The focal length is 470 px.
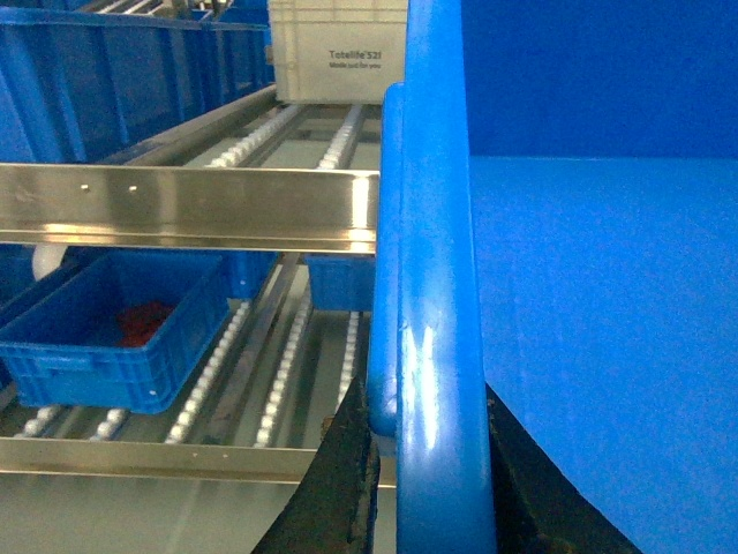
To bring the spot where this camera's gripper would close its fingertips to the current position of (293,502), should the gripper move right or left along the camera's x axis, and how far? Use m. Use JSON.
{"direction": "left", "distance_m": 0.022}

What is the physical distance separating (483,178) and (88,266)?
3.822 feet

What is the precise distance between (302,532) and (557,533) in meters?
0.04

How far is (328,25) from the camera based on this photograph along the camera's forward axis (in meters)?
1.04

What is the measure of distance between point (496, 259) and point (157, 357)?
839 millimetres

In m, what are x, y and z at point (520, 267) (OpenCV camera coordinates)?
(0.081, -0.012, 0.268)

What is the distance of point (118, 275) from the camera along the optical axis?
1.21 metres

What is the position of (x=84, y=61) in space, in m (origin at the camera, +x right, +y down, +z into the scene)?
(-0.343, -0.263, 0.536)

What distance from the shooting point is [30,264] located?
115.1cm

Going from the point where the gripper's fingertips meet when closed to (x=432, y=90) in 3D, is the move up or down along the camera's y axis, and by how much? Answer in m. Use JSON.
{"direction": "up", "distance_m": 0.068}

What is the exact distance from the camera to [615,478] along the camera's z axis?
215mm

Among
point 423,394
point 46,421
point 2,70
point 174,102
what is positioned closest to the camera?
point 423,394

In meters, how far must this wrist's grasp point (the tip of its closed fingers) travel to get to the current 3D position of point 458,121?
0.06

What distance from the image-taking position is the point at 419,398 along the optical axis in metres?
0.07

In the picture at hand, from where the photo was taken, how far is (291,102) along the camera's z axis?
44.04 inches

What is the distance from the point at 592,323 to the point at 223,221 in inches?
16.93

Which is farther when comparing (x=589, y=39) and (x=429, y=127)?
(x=589, y=39)

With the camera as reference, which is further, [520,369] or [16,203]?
[16,203]

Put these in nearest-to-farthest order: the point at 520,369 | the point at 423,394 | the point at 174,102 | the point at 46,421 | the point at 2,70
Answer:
the point at 423,394, the point at 520,369, the point at 2,70, the point at 174,102, the point at 46,421

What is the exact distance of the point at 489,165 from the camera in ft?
0.95

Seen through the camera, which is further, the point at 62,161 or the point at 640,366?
the point at 62,161

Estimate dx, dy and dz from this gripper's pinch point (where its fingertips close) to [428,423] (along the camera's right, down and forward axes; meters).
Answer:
(-0.001, -0.001, -0.028)

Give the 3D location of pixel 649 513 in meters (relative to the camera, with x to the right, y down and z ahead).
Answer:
(0.121, 0.101, 0.207)

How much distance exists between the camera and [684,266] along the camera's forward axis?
267 millimetres

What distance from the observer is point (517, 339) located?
248 mm

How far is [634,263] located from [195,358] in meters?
0.98

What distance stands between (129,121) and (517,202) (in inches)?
23.21
